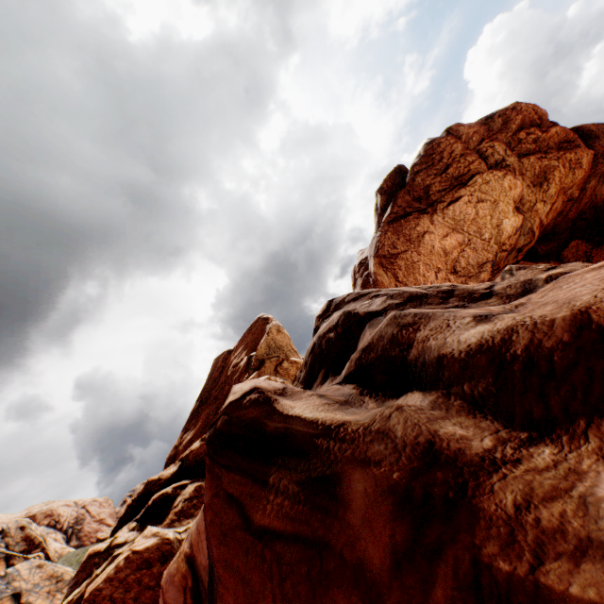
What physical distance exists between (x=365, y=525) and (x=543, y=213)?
31.7 m

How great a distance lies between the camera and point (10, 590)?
26.3 m

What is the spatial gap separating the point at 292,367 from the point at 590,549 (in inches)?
755

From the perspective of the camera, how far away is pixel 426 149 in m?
28.7

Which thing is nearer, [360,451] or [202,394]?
[360,451]

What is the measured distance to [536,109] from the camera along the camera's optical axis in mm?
25688

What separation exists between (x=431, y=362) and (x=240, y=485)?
3.60m

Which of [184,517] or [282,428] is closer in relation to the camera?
[282,428]

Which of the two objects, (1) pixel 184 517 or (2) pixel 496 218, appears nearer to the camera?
(1) pixel 184 517

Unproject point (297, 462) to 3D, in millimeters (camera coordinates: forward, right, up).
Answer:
(4492, -63, -2393)

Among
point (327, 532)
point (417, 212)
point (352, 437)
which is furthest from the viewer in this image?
point (417, 212)

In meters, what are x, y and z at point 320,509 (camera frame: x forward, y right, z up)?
(3.83, 0.23, -2.63)

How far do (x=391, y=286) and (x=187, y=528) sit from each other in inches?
943

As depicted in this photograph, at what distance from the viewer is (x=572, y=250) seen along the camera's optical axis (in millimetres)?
29766

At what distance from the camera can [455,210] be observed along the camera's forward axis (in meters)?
25.8

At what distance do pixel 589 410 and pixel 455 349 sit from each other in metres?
1.70

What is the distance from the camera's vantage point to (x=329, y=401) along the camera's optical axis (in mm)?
5730

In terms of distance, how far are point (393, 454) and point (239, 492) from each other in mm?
2524

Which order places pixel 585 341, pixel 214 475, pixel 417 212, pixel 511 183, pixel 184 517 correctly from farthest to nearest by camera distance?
pixel 417 212, pixel 511 183, pixel 184 517, pixel 214 475, pixel 585 341

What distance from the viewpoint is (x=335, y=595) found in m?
3.33

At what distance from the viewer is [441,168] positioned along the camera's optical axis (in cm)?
2736

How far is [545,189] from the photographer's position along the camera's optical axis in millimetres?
25203

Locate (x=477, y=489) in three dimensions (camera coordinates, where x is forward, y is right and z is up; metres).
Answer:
(3.01, 1.74, -1.86)
